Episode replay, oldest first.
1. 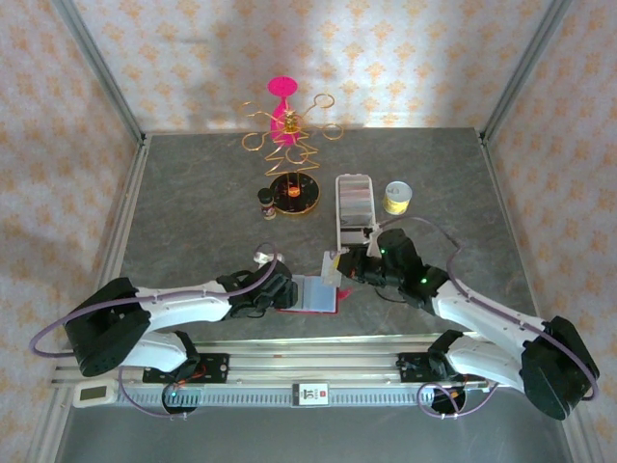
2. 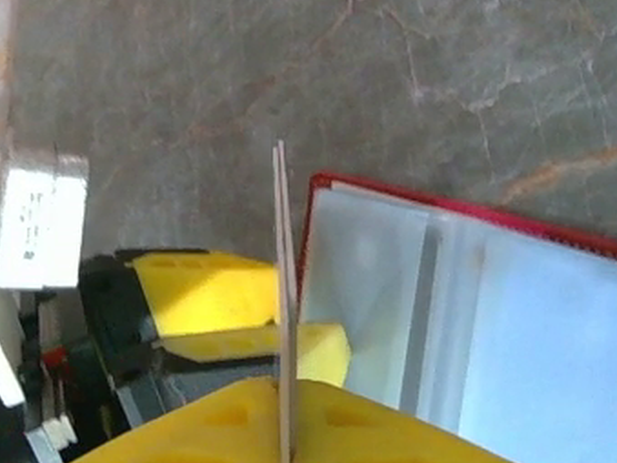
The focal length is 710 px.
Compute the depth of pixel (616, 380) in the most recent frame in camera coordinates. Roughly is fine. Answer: 18 cm
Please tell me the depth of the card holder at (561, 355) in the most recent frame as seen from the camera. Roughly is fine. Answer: 19 cm
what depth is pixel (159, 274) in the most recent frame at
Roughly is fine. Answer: 27 cm
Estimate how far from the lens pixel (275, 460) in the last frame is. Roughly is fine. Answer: 7 cm
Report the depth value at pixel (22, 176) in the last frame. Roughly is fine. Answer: 20 cm
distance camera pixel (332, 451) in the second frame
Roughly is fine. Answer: 7 cm
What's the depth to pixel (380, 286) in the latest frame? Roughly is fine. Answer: 24 cm
